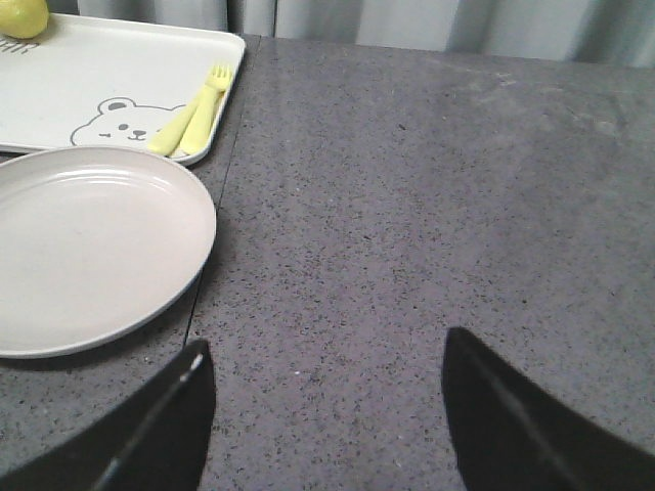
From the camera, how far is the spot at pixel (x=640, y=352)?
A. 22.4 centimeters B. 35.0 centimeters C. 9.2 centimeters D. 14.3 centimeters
B
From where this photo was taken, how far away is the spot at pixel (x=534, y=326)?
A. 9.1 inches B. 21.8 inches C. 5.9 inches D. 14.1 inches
D
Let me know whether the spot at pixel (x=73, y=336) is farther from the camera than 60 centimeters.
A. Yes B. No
B
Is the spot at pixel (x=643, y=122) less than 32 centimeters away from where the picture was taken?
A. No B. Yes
A
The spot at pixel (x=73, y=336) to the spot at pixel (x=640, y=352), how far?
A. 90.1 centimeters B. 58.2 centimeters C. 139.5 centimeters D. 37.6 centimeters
D
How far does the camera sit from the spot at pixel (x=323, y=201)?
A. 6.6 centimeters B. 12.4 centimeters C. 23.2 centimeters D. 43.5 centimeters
D
